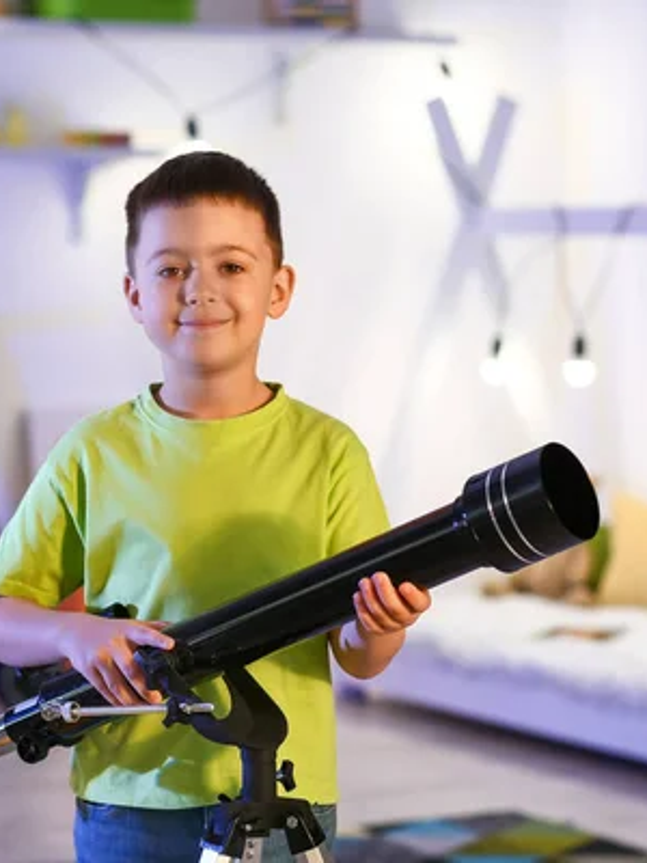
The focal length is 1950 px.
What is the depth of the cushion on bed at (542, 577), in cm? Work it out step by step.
Edge pixels: (480, 584), (590, 590)
Physical size ≈ 32.4 cm
Apparent size = √((590 − 480)² + (590 − 584)²) = 110 px
Distance from the camera = focal length × physical size ÷ apparent size = 1950 × 32.4 ÷ 110 = 574.4 cm
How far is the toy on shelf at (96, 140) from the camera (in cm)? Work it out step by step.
Edge pixels: (61, 138), (131, 139)
Physical size ≈ 20.0 cm
Apparent size = √((131 − 61)² + (139 − 138)²) = 70 px
Distance from the camera = focal length × physical size ÷ apparent size = 1950 × 20.0 ÷ 70 = 557.1 cm
